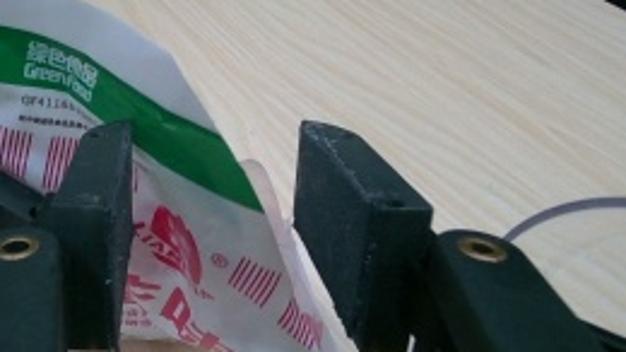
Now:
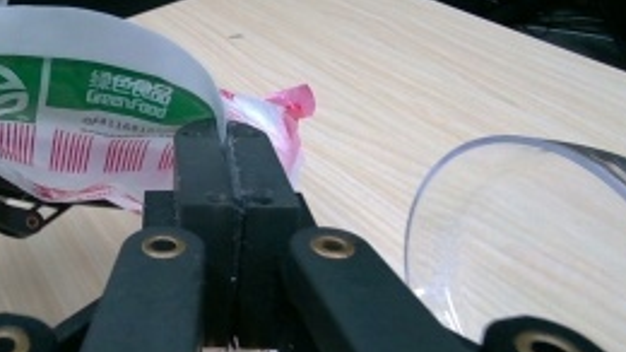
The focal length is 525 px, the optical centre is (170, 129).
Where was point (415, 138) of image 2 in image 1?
[431, 95]
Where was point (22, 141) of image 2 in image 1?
moved
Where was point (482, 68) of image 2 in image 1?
[510, 16]
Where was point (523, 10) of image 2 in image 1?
out of view
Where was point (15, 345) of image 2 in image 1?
on the gripper
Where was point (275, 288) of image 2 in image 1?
on the gripper
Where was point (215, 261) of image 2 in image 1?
on the gripper
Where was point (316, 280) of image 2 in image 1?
on the gripper
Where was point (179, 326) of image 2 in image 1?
on the gripper
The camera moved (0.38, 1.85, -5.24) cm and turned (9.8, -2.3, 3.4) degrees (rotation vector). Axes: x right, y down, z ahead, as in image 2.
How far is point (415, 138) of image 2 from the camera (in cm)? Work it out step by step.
In image 1: (431, 95)
Lens distortion: small
Without the rotation = (431, 95) rotated by (-9.8, 2.3, -3.4) degrees = (458, 169)
Parallax in x = 458 - 415 = 43 px
Pixels from centre = 458 - 170 = 288 px
Depth = (focal length * move right - pixels from centre * move ahead) / parallax = (525 * 0.38 - 288 * (-5.24)) / 43 = (199.5 - (-1509.12)) / 43 = 1708.62 / 43 = 39.7 cm
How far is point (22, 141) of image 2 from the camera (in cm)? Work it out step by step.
In image 1: it moved, so can't triangulate
Estimated depth ≈ 12.8 cm
